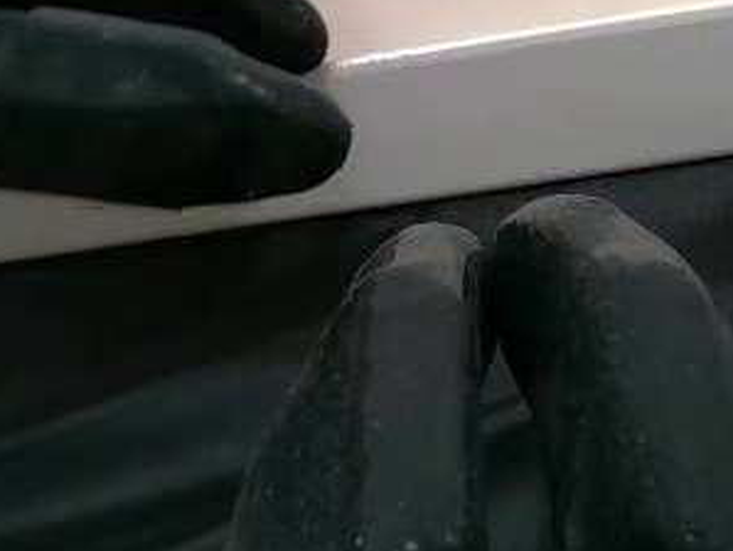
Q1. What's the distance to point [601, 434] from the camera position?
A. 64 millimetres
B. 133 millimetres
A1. A

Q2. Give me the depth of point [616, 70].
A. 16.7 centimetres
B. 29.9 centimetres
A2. A

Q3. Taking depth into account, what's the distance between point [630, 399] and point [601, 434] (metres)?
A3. 0.003 metres.

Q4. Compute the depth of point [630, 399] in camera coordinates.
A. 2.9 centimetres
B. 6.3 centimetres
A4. B

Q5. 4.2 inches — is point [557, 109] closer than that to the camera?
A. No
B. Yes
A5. A

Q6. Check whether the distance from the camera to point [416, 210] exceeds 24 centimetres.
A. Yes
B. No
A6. B

